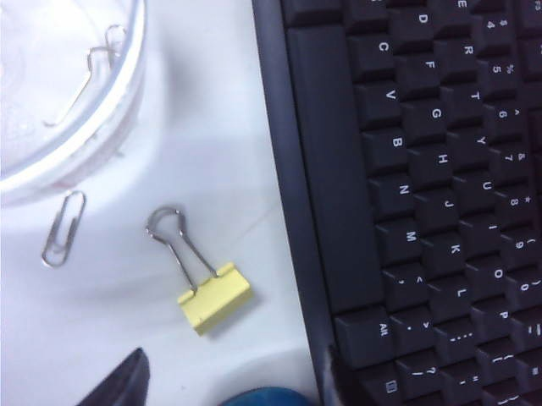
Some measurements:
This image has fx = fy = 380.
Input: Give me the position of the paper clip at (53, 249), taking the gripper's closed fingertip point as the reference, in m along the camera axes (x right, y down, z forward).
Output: (-0.070, -0.020, 0.042)
